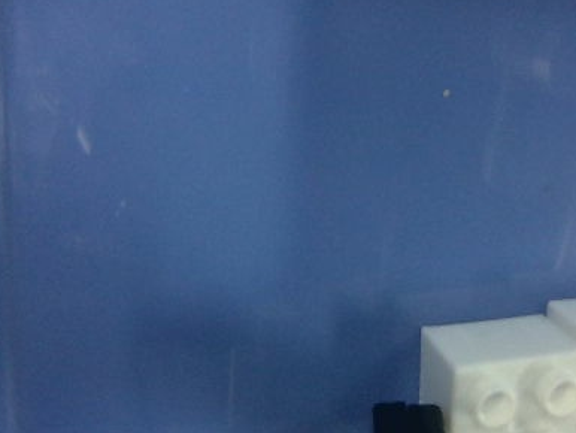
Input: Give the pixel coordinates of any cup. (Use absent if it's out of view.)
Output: absent
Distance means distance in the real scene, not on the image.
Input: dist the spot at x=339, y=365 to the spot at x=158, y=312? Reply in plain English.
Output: A straight line from the spot at x=339, y=365 to the spot at x=158, y=312 would be 4 centimetres long.
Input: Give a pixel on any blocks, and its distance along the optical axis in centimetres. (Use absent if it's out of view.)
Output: x=557, y=399, 15 centimetres
